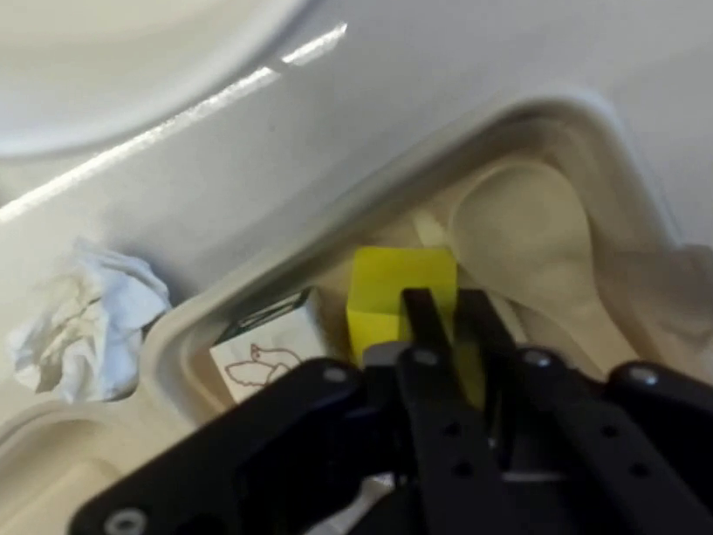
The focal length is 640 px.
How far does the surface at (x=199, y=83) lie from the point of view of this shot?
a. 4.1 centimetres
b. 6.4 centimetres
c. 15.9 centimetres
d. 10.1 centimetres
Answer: b.
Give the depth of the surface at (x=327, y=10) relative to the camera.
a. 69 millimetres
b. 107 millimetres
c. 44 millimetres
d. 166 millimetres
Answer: d.
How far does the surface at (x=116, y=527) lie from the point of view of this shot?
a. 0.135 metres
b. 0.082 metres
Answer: b.
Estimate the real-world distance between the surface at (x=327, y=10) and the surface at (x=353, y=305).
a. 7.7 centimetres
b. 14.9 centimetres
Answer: a.
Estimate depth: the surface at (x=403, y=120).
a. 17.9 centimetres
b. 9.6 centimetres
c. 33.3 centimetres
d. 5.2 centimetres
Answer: a.
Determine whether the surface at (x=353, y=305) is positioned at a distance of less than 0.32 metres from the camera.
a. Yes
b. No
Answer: a.
